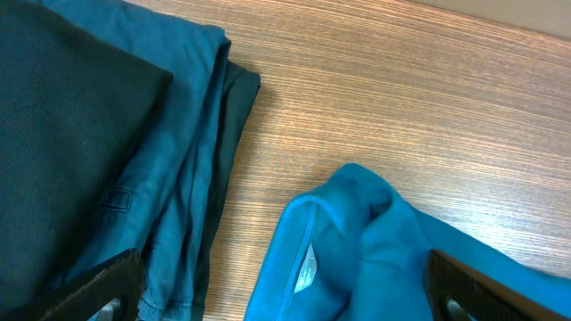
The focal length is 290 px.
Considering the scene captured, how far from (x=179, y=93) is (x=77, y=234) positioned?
108mm

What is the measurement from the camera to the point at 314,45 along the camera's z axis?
0.299m

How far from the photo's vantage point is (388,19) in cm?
31.2

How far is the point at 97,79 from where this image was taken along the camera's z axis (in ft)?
0.515

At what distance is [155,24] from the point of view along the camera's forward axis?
0.212 meters

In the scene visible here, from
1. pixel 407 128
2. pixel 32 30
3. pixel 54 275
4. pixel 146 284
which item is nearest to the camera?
pixel 32 30

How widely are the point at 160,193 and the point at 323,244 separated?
140mm

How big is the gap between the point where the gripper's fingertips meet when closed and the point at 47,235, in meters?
0.134

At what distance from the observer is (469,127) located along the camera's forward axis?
31.2 centimetres

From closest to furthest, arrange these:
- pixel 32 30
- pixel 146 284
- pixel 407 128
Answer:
pixel 32 30 → pixel 146 284 → pixel 407 128

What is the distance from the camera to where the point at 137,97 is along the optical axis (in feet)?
0.550

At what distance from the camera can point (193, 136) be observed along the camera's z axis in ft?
0.688

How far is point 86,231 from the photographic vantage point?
0.178m

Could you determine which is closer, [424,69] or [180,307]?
[180,307]

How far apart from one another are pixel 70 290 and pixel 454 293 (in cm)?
9.7

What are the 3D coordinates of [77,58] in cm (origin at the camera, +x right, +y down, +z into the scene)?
(-11.1, -5.5, 15.2)

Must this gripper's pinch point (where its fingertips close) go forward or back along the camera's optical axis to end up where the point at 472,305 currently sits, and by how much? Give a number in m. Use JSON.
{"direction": "back", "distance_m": 0.023}

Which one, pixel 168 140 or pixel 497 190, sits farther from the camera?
pixel 497 190

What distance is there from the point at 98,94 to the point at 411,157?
0.276 meters

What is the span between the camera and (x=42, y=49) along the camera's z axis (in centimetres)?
14.4

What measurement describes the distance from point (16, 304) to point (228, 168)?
5.74 inches

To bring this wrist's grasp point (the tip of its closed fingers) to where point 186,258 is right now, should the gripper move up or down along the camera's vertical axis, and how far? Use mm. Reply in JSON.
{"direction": "down", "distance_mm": 36}

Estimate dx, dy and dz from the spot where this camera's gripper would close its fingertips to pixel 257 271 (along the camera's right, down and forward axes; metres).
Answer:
(-0.026, 0.070, 0.177)

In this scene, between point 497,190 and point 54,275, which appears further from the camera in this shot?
point 497,190

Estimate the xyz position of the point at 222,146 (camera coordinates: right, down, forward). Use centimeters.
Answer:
(-5.1, -1.2, 23.2)

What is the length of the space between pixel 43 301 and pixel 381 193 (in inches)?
10.06

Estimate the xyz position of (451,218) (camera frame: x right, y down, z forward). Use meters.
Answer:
(0.173, 0.060, 0.300)
